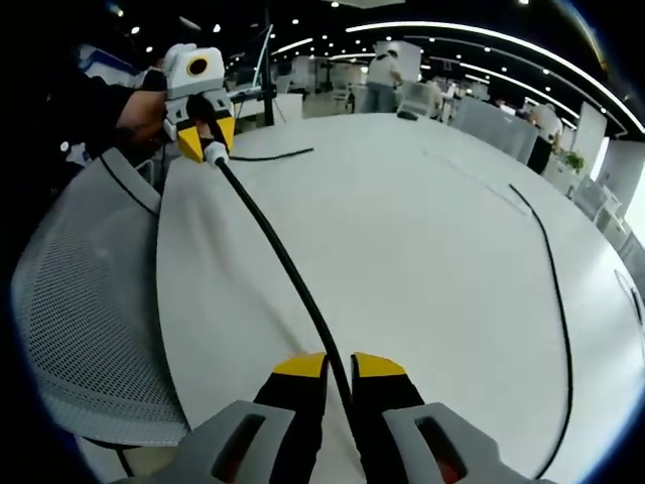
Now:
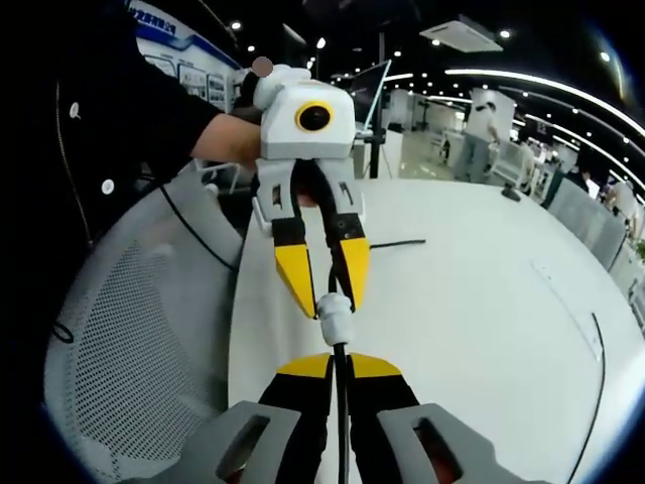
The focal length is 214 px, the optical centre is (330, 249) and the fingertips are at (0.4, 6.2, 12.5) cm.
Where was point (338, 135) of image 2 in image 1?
[213, 74]
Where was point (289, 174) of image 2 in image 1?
[182, 104]
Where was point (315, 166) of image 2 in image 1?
[202, 97]
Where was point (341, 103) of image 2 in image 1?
[213, 54]
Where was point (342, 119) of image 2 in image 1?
[214, 63]
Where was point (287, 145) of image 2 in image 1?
[183, 86]
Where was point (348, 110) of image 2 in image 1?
[214, 57]
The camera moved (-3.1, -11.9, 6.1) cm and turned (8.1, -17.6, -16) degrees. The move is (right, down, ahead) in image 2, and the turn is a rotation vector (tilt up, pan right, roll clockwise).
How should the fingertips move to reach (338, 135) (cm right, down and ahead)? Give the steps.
In image 1: (213, 74)
Lens distortion: too large to triangulate
Depth by eye ≈ 15.2 cm
Right of the camera ≈ 0.6 cm
Down from the camera ≈ -9.0 cm
Offset = (right, down, depth) - fingertips = (0.6, -9.0, 15.2) - (0.4, 6.2, 12.5) = (0.2, -15.2, 2.7) cm
Between the fingers? no
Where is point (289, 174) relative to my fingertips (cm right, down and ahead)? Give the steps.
In image 1: (182, 104)
Lens distortion: too large to triangulate
Depth by eye ≈ 16.2 cm
Right of the camera ≈ -3.3 cm
Down from the camera ≈ -6.0 cm
Offset = (right, down, depth) - fingertips = (-3.3, -6.0, 16.2) - (0.4, 6.2, 12.5) = (-3.7, -12.2, 3.7) cm
Between the fingers? no
